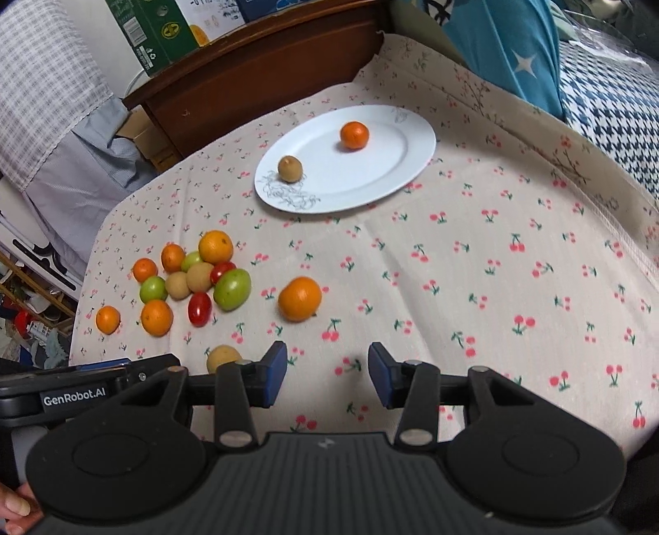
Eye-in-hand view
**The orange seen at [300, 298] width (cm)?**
About 3.3 cm, judging by the image.

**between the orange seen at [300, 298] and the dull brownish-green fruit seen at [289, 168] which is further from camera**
That would be the dull brownish-green fruit.

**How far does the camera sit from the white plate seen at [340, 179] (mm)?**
300 mm or so.

